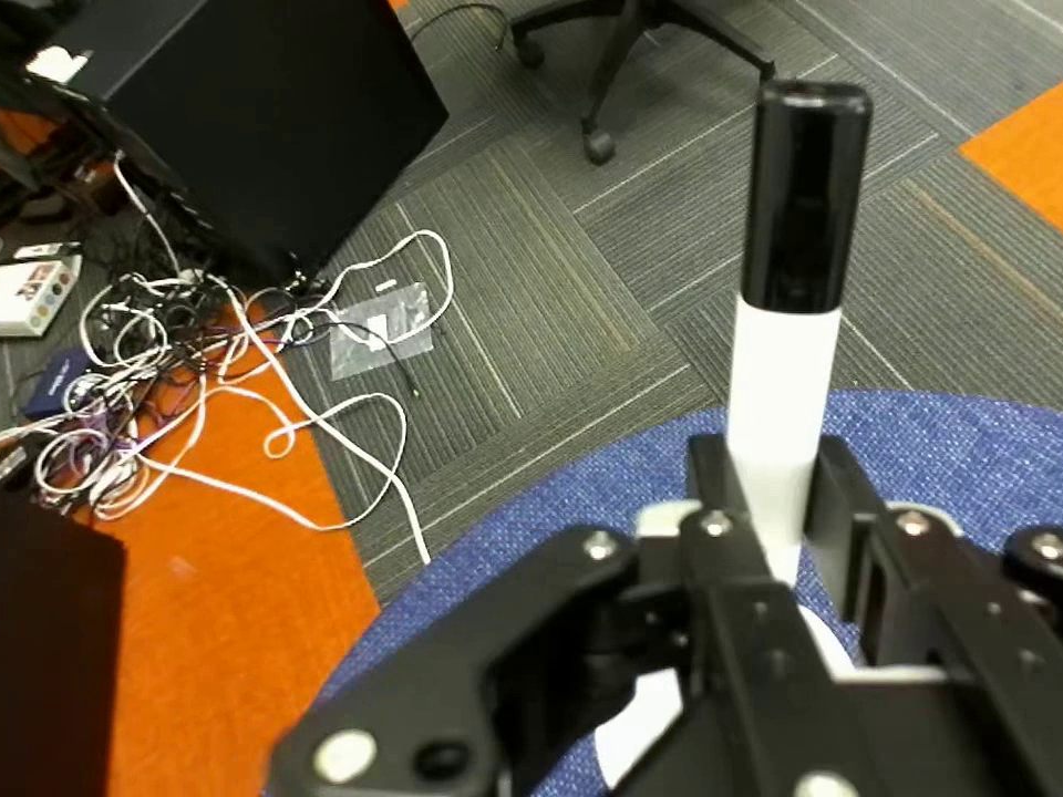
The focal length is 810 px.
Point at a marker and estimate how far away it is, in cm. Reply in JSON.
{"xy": [814, 114], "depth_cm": 12.2}
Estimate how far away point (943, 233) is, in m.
1.23
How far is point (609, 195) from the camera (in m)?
1.39
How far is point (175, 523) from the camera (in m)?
1.25
